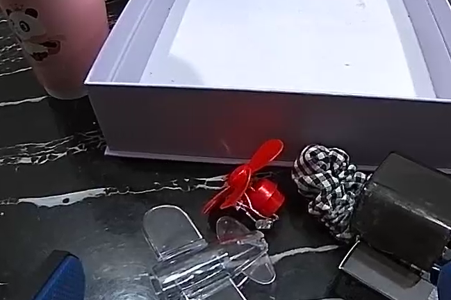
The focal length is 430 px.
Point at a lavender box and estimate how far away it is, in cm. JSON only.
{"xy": [291, 14], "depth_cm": 35.3}
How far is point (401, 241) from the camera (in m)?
0.174
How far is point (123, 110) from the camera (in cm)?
22.7
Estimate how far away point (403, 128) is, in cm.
22.0
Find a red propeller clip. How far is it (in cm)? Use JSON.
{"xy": [260, 196], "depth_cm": 21.2}
